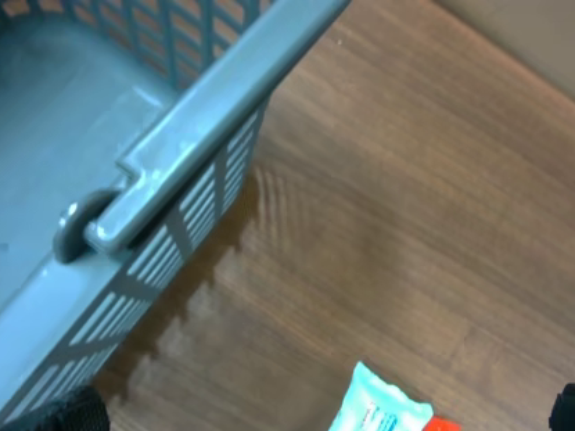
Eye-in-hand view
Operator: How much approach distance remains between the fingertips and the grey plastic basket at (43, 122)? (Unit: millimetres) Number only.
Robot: 300
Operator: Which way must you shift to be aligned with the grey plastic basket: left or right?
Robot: left
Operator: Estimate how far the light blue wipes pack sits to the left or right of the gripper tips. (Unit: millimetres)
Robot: right by 41
